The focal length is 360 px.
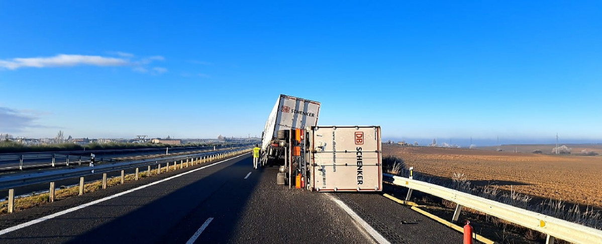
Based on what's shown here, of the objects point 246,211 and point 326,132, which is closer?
point 246,211

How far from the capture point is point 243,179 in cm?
1612

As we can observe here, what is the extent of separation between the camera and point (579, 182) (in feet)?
68.2

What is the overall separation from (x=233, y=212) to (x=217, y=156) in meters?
30.5

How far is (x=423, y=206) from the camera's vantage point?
952 centimetres

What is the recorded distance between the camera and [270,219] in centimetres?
761

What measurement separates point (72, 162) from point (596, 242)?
27.2 meters

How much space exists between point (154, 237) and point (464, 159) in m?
51.4

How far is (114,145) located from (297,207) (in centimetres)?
5305

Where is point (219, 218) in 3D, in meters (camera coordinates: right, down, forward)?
(-1.71, 2.03, 7.62)

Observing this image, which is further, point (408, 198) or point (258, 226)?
point (408, 198)

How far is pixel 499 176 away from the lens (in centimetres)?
2448

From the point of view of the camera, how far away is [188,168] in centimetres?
2242

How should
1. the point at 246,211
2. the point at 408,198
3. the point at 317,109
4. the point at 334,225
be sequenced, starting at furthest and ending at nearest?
the point at 317,109
the point at 408,198
the point at 246,211
the point at 334,225

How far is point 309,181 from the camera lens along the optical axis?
1113 centimetres

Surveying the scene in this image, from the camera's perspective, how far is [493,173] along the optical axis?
27172mm

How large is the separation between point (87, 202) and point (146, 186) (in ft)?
11.7

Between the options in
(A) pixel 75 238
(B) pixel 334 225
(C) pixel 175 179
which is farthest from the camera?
(C) pixel 175 179

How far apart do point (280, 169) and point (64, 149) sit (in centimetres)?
3993

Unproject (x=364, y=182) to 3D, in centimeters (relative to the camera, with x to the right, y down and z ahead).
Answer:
(186, 178, 1060)

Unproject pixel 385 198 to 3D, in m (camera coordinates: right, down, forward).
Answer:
(2.47, 2.24, 10.58)

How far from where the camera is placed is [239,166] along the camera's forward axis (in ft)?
82.1

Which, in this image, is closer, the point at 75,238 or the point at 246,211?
the point at 75,238
